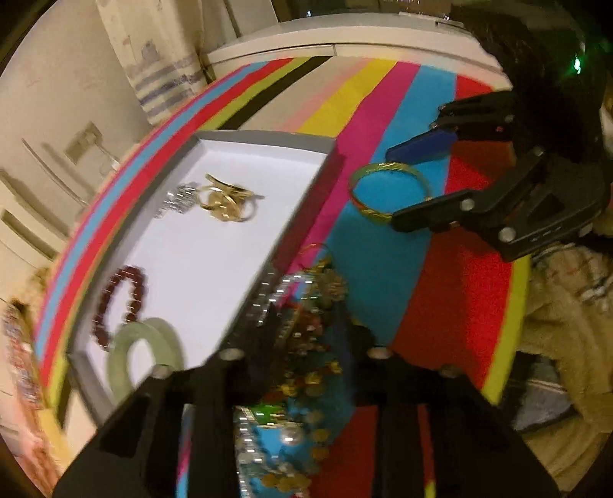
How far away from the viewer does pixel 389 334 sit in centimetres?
11.7

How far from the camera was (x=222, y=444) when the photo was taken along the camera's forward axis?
0.042 meters

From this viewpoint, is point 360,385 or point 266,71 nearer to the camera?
point 360,385

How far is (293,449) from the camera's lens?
0.096 m

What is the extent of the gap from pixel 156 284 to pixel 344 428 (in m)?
0.172

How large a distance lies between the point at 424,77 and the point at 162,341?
435 millimetres

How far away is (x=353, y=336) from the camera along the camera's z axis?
0.084 metres

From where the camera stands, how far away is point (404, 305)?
12.3cm

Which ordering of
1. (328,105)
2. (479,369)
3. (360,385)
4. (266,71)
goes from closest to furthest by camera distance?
(360,385), (479,369), (328,105), (266,71)

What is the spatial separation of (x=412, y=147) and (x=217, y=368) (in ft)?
0.589

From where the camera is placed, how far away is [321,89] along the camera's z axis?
0.854ft

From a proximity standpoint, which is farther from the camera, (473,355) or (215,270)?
(215,270)

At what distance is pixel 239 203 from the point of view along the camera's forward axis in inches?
6.68

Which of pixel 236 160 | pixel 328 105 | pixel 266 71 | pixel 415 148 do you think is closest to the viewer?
pixel 415 148

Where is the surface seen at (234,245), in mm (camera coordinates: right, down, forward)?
(-51, -5, 164)

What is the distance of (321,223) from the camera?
0.523 ft

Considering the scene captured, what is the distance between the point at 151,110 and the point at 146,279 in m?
0.777

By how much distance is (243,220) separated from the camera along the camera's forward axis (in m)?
0.172

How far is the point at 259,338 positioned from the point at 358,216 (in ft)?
0.342

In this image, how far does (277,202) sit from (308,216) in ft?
0.121

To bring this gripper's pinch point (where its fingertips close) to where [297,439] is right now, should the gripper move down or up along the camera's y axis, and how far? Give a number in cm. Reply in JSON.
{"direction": "down", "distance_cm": 6.2}

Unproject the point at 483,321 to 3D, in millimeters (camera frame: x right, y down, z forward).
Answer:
(104, 40, 105)

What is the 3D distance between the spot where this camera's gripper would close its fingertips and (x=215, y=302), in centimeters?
6.2

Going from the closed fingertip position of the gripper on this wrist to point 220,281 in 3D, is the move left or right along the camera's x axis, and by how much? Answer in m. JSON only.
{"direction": "left", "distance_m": 0.058}

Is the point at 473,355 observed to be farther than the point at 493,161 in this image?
No

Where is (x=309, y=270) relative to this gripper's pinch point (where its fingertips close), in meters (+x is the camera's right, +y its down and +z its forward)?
(0.003, -0.024, 0.010)

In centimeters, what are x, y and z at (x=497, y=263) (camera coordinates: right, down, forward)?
(12.6, 0.7, 11.7)
